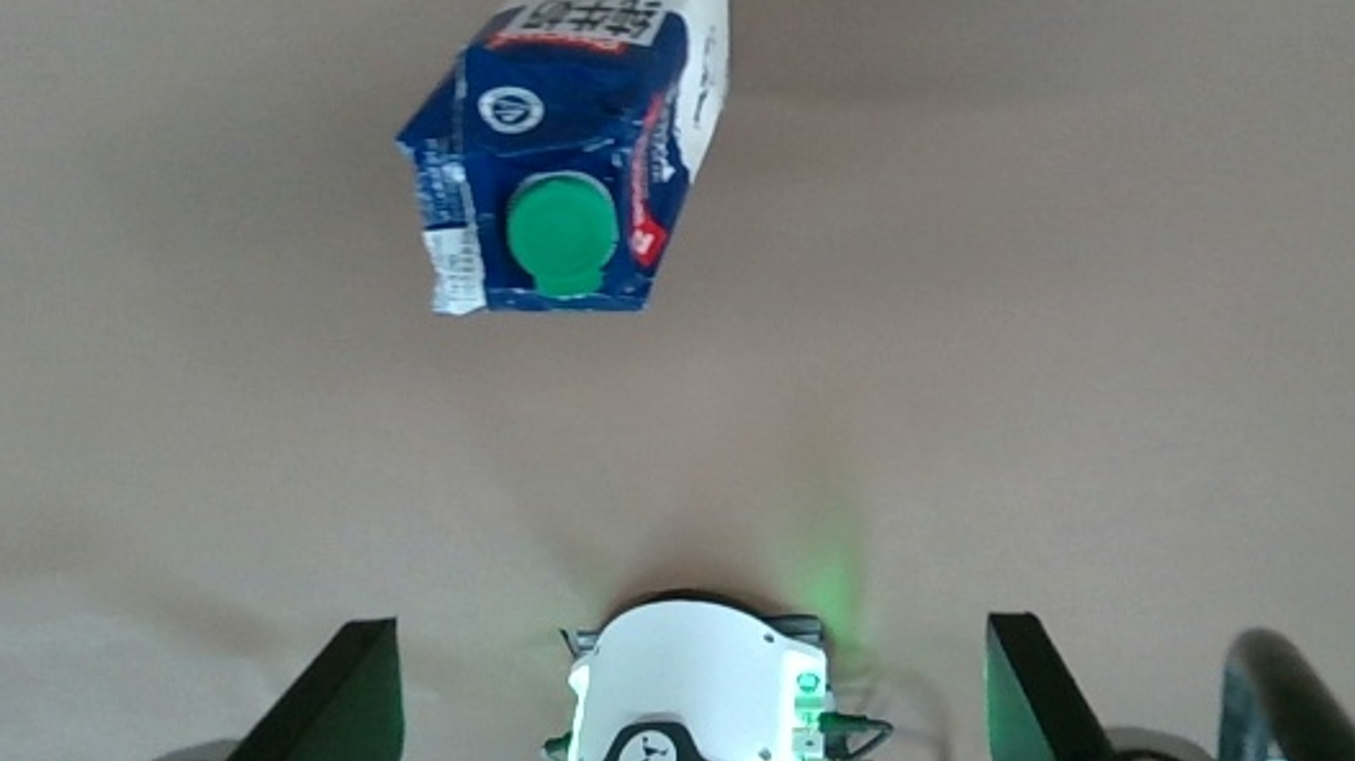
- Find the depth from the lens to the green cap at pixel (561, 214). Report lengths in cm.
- roughly 29.1 cm
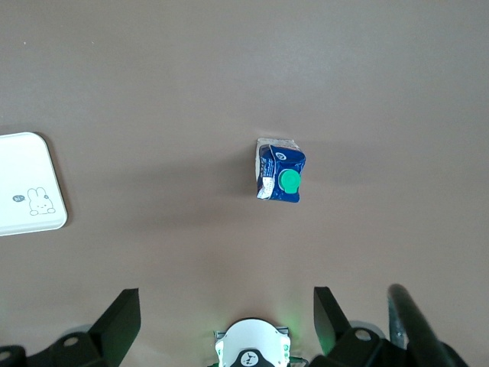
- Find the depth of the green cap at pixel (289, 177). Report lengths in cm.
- roughly 43.1 cm
